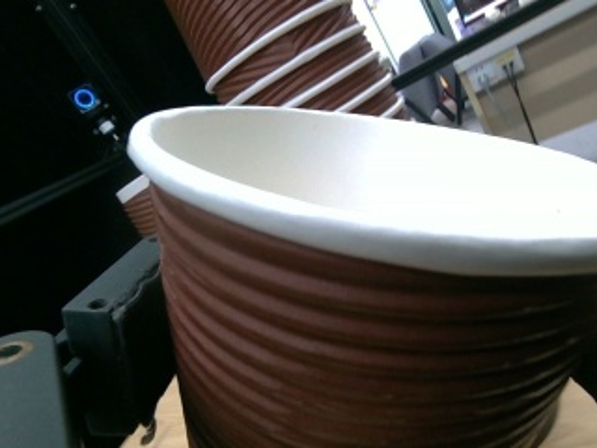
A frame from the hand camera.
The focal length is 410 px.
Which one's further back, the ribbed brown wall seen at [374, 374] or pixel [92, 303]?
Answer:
pixel [92, 303]
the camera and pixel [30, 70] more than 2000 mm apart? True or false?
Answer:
False.
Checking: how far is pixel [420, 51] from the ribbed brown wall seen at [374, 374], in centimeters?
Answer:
357.3
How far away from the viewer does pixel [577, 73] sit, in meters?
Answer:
1.246
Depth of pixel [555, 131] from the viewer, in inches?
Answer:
53.2
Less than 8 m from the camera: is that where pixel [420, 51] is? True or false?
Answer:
True.
